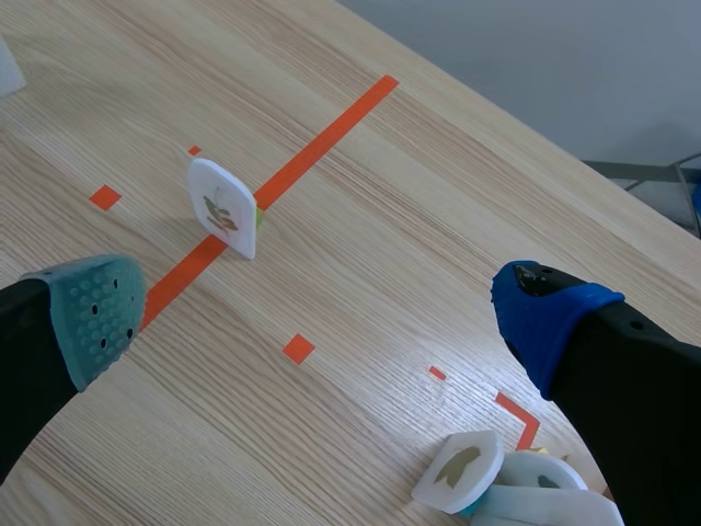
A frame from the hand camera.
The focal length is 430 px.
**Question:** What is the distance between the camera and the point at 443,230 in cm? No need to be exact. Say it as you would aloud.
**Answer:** forty-four centimetres

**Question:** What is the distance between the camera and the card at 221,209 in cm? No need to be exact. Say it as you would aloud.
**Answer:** thirty-three centimetres

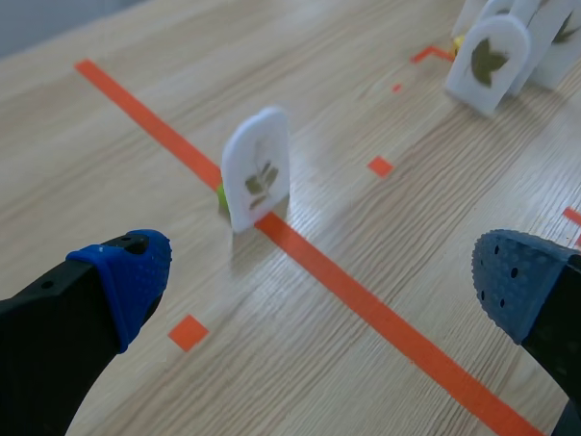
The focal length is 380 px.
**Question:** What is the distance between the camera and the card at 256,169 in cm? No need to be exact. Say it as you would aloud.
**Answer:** twenty-seven centimetres

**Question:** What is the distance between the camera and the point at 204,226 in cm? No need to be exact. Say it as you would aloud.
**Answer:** thirty centimetres

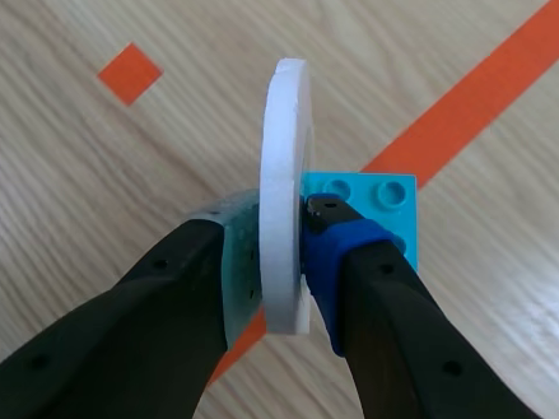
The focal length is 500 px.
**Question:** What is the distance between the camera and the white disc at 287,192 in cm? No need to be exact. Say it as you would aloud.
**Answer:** ten centimetres

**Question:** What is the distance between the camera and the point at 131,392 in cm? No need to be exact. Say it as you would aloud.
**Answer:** eight centimetres

